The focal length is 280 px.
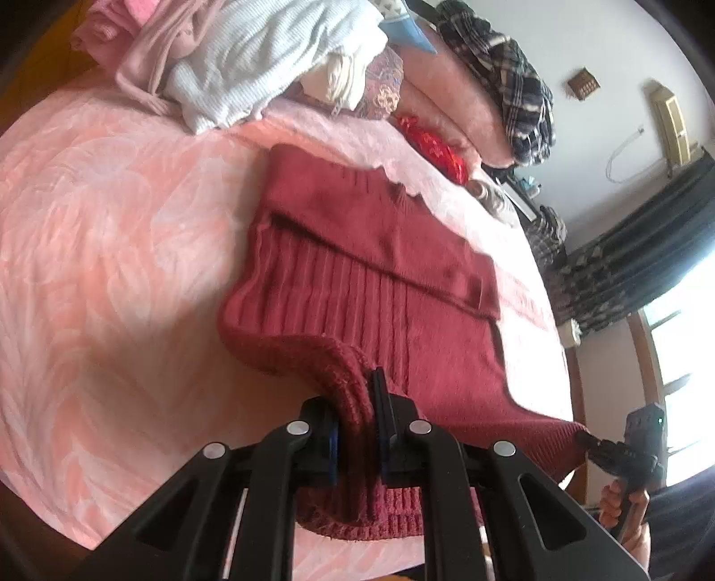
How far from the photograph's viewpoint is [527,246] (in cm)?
97.3

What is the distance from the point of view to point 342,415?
88 mm

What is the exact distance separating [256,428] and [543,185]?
2.504 metres

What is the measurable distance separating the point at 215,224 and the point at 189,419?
21.4 cm

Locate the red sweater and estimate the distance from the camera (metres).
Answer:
(380, 277), 0.377 metres

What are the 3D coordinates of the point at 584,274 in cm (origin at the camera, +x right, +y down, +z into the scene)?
(214.0, -27.7, 191.6)

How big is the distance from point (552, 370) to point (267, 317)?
2.566ft

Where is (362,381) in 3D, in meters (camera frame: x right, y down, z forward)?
(0.002, 0.028, 0.098)

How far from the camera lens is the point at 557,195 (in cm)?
179.3

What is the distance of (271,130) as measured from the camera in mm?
410

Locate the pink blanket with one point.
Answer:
(98, 250)

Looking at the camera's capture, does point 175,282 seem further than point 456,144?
No

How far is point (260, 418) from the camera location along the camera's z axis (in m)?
0.226

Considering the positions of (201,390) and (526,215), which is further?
(526,215)

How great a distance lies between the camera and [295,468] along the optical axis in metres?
0.064

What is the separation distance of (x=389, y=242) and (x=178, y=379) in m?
0.327

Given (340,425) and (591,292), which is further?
(591,292)

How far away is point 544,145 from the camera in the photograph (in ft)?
2.378

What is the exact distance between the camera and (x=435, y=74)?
60.2cm
